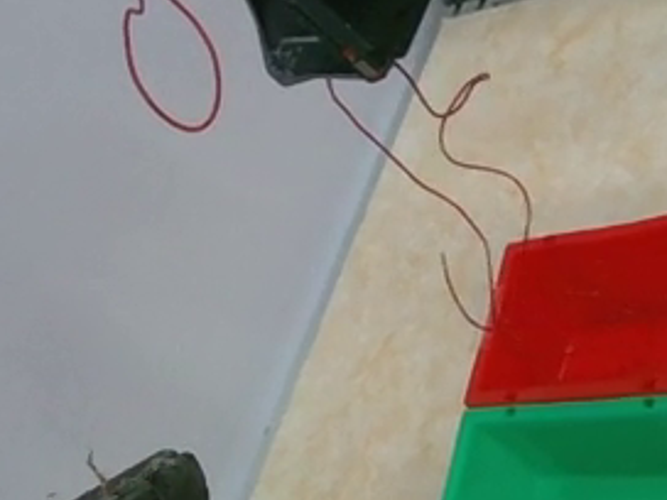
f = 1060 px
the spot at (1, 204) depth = 752 mm
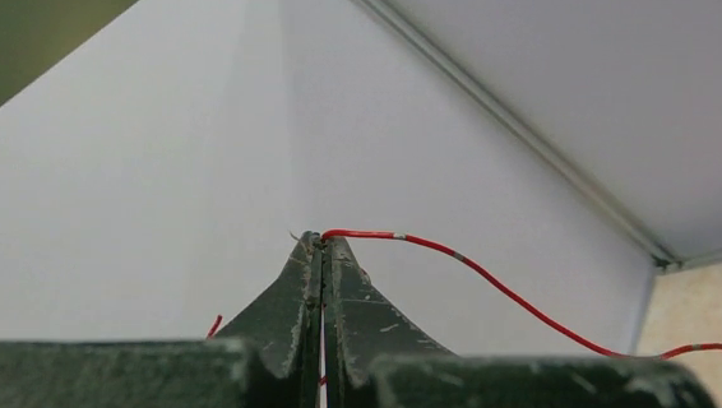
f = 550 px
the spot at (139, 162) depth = 694 mm
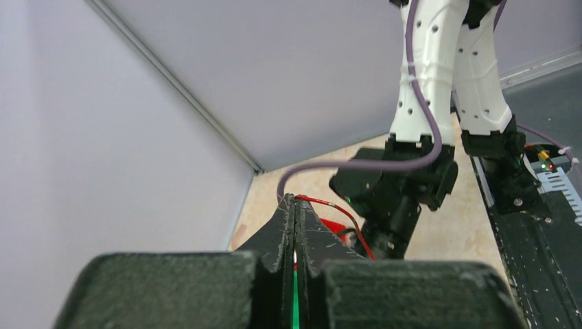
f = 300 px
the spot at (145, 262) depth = 34 mm
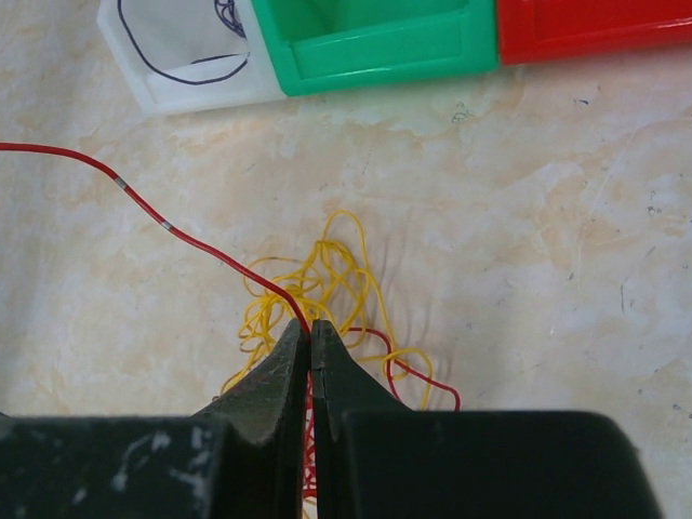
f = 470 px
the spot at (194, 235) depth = 325 mm
